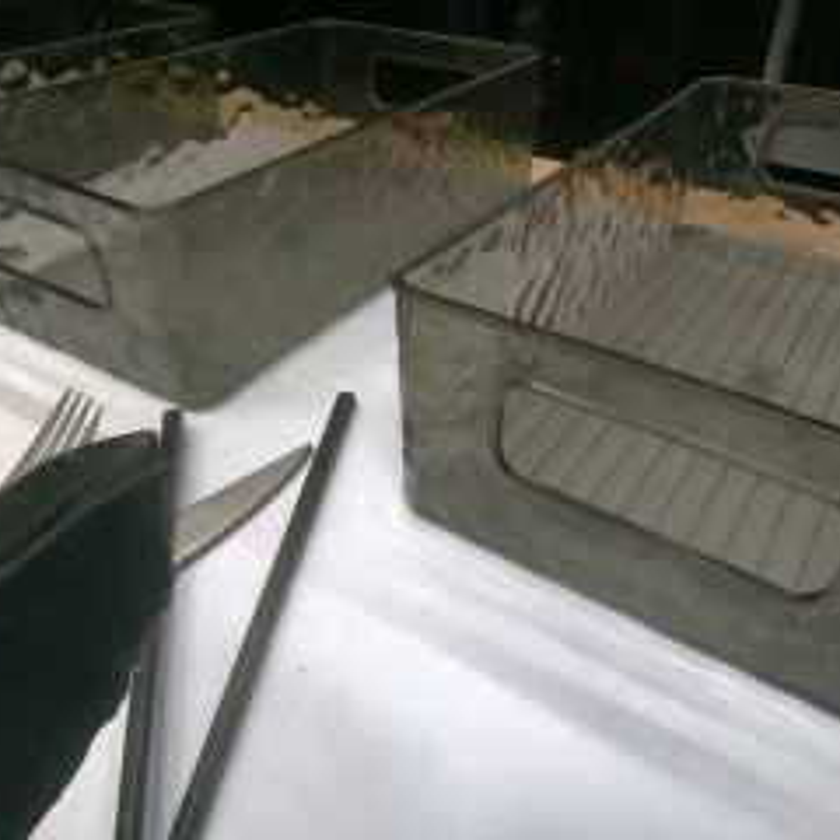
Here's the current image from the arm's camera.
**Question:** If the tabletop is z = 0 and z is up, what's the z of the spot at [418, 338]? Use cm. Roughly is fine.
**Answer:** 6 centimetres

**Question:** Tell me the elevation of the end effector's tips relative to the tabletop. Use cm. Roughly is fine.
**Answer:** 9 centimetres

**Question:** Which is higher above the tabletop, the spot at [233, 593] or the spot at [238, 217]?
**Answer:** the spot at [238, 217]

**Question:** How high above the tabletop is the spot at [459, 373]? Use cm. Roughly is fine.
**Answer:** 6 centimetres

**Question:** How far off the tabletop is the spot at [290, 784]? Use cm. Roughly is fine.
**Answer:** 0 centimetres

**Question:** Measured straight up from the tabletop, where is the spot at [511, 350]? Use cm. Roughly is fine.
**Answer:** 7 centimetres

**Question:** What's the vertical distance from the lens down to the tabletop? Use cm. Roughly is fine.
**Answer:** 16 centimetres

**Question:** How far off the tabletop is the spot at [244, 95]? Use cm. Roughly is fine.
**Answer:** 5 centimetres

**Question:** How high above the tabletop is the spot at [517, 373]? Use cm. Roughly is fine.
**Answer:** 7 centimetres

